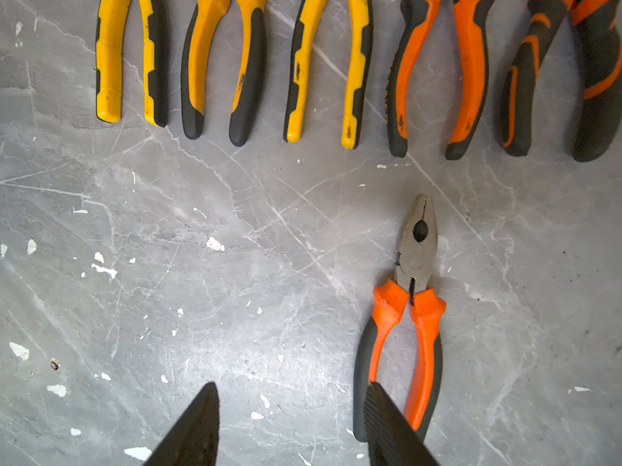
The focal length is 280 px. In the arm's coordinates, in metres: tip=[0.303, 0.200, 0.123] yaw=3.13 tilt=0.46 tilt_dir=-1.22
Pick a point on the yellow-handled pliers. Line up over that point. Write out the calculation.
Yellow-handled pliers: pixel (360, 20)
Where the gripper would land: (313, 304)
Error right in the image: about 0.027 m
Error up in the image: about 0.172 m
Image right, in the arm's axes = (cos(yaw), sin(yaw)) = (cos(3.13), sin(3.13)) = (-1.000, 0.012)
Image up, in the arm's axes = (-sin(yaw), cos(yaw)) = (-0.012, -1.000)
Move = error right * image right + error up * image up = 0.027 * (-1.000, 0.012) + 0.172 * (-0.012, -1.000) = (-0.029, -0.172) m
Target = tip + move = (0.303, 0.200) + (-0.029, -0.172) = (0.274, 0.028) m
Distance to move = sqrt((-0.029)^2 + (-0.172)^2) = 0.174 m
Lined up before moving (within 0.02 m)? 0.174 >= 0.02, so no
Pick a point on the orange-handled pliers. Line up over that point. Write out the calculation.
Orange-handled pliers: pixel (399, 292)
Where the gripper would land: (313, 304)
Error right in the image: about 0.056 m
Error up in the image: about 0.015 m
Image right, in the arm's axes = (cos(yaw), sin(yaw)) = (cos(3.13), sin(3.13)) = (-1.000, 0.012)
Image up, in the arm's axes = (-sin(yaw), cos(yaw)) = (-0.012, -1.000)
Move = error right * image right + error up * image up = 0.056 * (-1.000, 0.012) + 0.015 * (-0.012, -1.000) = (-0.056, -0.014) m
Target = tip + move = (0.303, 0.200) + (-0.056, -0.014) = (0.247, 0.186) m
Distance to move = sqrt((-0.056)^2 + (-0.014)^2) = 0.058 m
Lined up before moving (within 0.02 m)? 0.058 >= 0.02, so no
